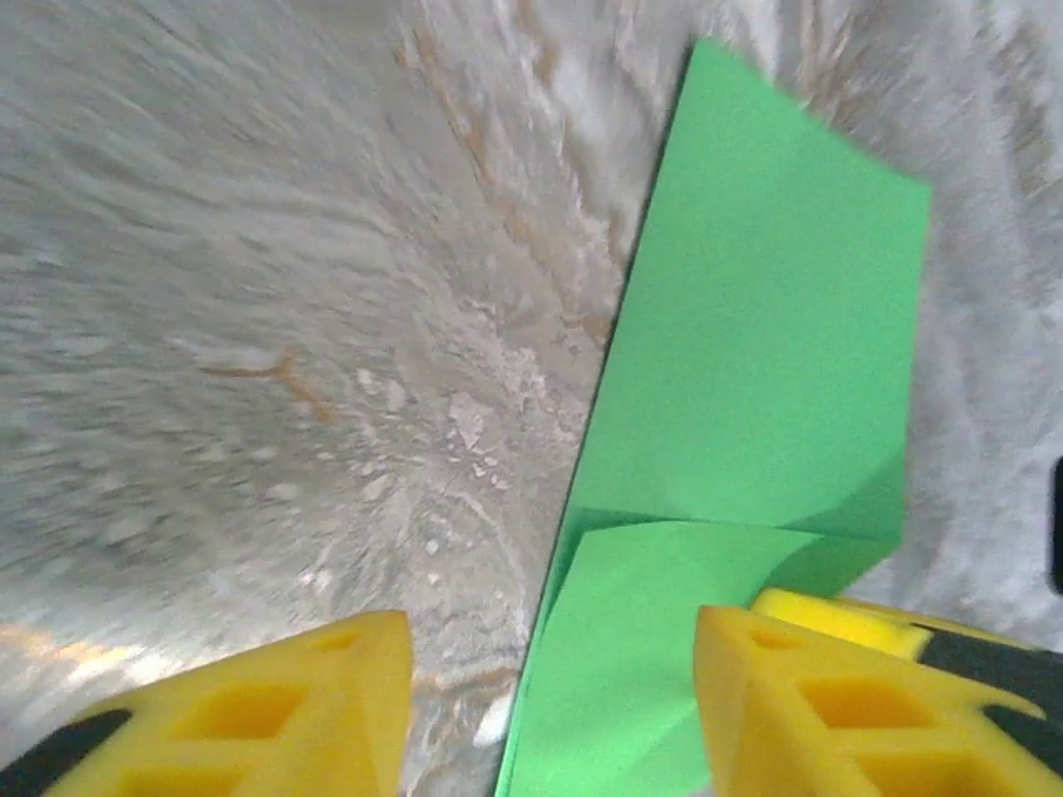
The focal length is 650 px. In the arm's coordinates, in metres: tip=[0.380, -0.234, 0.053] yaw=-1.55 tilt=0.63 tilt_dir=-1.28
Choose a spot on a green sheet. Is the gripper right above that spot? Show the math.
Green sheet: at (739, 469)
Spot straight below the gripper: (427, 533)
Offset right in the image: about 0.089 m
Offset up in the image: about -0.007 m, ignoring height (the point only appears above the landing spot because of the viewpoint)
Image right, in the arm's axes = (cos(yaw), sin(yaw)) = (cos(-1.55), sin(-1.55)) = (0.021, -1.000)
Image up, in the arm's axes = (-sin(yaw), cos(yaw)) = (1.000, 0.021)
Move = offset right * image right + offset up * image up = 0.089 * (0.021, -1.000) + (-0.007) * (1.000, 0.021) = (-0.005, -0.089) m
New position = tip + move = (0.380, -0.234) + (-0.005, -0.089) = (0.375, -0.323) m
Distance to move = sqrt((-0.005)^2 + (-0.089)^2) = 0.089 m
Lined up (within 0.02 m)? 0.089 >= 0.02, so no
